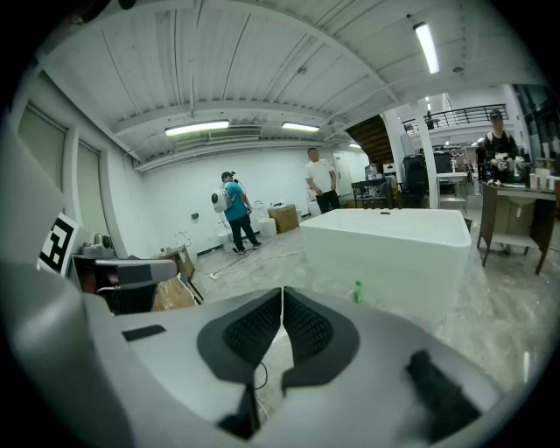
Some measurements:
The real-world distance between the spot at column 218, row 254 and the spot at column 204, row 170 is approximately 2.25 meters.
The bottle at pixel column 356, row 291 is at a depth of 0.83 meters.
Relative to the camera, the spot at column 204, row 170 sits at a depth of 3.11 meters.
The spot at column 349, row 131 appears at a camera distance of 3.82 meters.
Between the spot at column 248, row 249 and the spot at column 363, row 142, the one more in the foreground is the spot at column 248, row 249.
